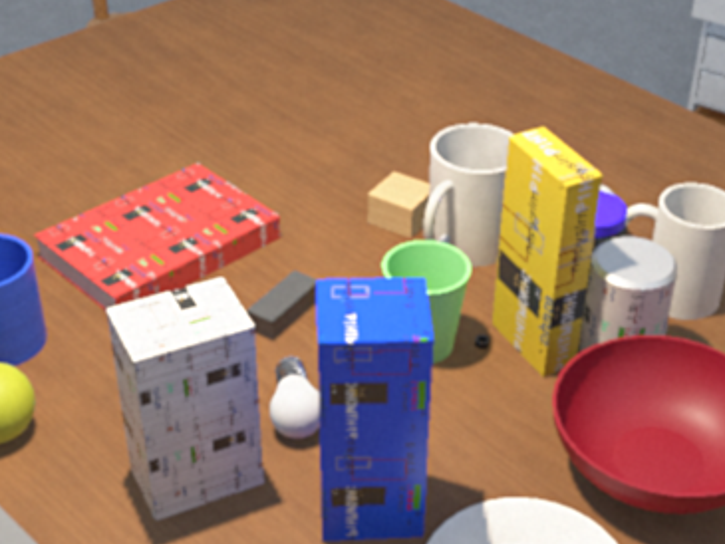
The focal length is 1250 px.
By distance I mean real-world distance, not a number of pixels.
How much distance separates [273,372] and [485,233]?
25.6cm

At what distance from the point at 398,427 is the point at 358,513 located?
0.091 m

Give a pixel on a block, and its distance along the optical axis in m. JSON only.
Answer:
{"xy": [398, 205], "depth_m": 1.259}

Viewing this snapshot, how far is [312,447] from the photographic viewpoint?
40.72 inches

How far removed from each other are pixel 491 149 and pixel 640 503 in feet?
1.452

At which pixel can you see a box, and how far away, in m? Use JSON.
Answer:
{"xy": [374, 406], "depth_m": 0.872}

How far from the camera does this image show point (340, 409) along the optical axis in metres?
0.873

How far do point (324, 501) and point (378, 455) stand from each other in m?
0.060

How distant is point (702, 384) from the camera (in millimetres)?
1054

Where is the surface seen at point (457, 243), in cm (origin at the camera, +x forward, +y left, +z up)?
(122.3, -9.3, 2.8)

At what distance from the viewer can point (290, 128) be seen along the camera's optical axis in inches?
56.93

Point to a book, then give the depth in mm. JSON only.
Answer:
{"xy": [157, 237], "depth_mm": 1224}

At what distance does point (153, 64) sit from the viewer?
1.564 meters

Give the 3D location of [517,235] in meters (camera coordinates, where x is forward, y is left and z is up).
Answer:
(1.074, -0.134, 0.032)

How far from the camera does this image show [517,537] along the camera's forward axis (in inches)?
37.38

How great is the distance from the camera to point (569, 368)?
1.027 meters

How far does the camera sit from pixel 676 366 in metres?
1.062
